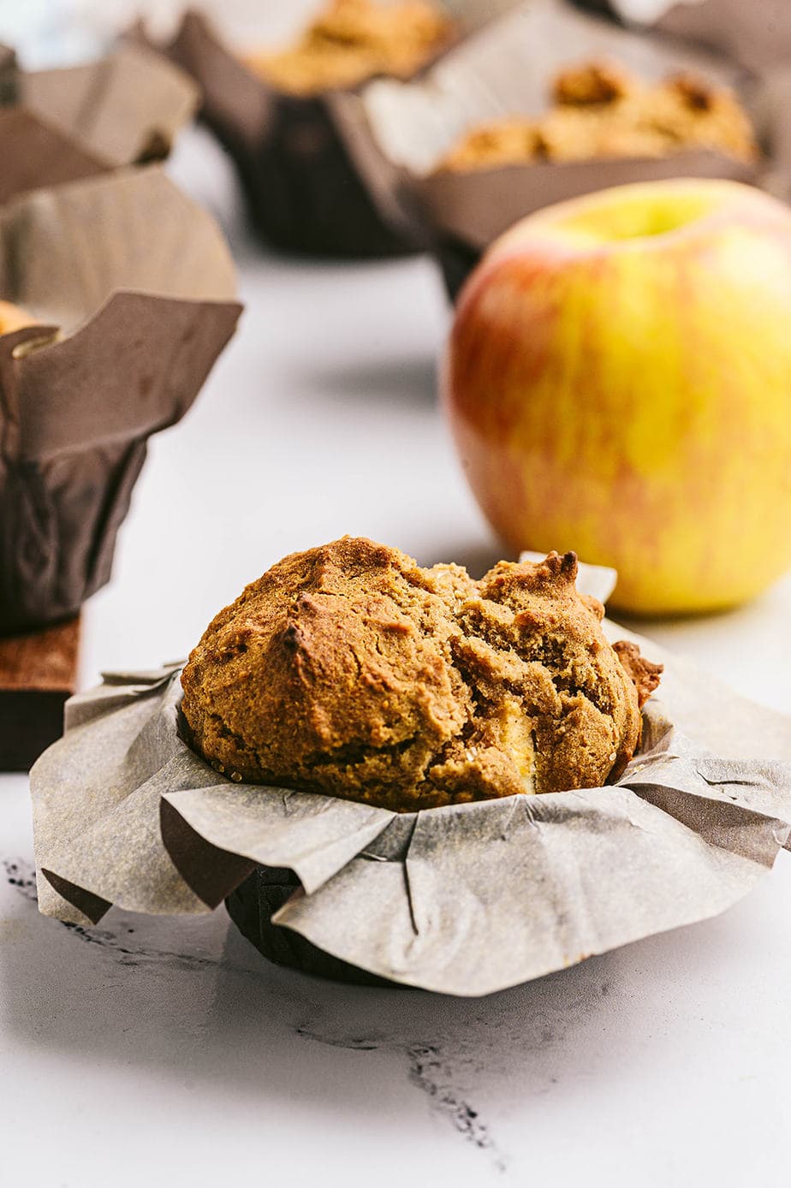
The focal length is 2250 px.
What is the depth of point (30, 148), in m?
0.499
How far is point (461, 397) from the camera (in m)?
0.439
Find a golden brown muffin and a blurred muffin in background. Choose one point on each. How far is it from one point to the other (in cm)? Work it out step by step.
Golden brown muffin: pixel (413, 680), depth ~ 32.7 cm
Blurred muffin in background: pixel (613, 121), depth ~ 56.3 cm
Gap across the image ~ 14.1 cm
Depth gap = 56.3 - 32.7 = 23.6 cm
Distance = sqrt(gap across the image**2 + depth gap**2) = sqrt(14.1**2 + 23.6**2) = 27.5 cm
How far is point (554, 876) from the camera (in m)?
0.310
